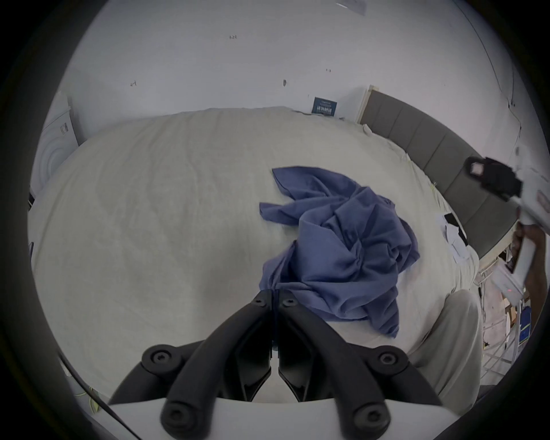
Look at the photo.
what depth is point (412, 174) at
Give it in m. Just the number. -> 0.510
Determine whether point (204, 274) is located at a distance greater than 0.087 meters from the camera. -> yes
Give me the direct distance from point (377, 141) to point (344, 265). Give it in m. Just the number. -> 0.808
